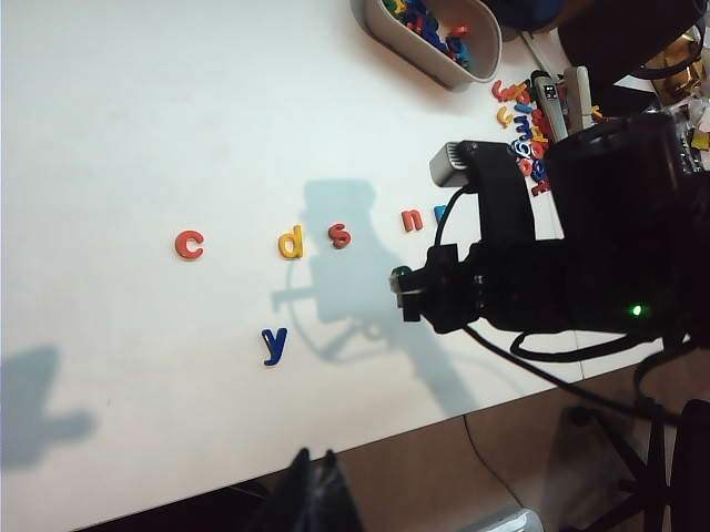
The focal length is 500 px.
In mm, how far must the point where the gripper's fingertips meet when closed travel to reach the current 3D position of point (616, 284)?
209

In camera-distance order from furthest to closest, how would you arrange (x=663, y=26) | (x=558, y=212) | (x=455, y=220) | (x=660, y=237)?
1. (x=663, y=26)
2. (x=455, y=220)
3. (x=558, y=212)
4. (x=660, y=237)

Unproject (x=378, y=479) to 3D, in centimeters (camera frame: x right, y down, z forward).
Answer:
(3.9, 58.0, 138.0)

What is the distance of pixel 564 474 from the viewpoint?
5.824 feet

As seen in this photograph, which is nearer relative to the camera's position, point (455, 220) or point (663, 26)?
point (455, 220)

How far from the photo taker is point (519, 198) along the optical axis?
33.9cm

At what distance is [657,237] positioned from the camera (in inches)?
9.21

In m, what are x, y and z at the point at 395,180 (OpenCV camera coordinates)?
(0.035, -0.098, 0.565)

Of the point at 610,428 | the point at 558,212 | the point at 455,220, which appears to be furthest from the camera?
the point at 610,428

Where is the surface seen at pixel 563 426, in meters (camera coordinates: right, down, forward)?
(0.712, 0.570, 1.816)

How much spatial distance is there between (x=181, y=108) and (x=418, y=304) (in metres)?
0.287

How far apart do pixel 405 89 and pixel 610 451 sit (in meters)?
1.846

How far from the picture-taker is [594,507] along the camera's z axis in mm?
1827

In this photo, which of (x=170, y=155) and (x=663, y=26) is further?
(x=663, y=26)

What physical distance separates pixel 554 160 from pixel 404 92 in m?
0.384

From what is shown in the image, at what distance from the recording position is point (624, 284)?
0.250 meters

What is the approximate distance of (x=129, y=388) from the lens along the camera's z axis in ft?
1.270

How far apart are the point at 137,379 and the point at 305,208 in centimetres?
21.5

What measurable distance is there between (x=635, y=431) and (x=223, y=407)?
6.823 feet

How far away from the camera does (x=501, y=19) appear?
65.0 cm

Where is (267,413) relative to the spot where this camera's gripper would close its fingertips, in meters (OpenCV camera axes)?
(-0.075, 0.090, 0.346)

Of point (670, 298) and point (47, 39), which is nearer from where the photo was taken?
point (670, 298)

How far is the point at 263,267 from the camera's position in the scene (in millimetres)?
462

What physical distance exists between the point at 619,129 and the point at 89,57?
0.402 m

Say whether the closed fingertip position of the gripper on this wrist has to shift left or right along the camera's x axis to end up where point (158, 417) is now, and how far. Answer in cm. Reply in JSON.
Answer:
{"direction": "left", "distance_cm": 15.1}

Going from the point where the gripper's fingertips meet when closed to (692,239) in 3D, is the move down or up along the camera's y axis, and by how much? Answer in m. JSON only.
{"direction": "up", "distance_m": 0.050}

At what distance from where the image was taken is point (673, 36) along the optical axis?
0.730 meters
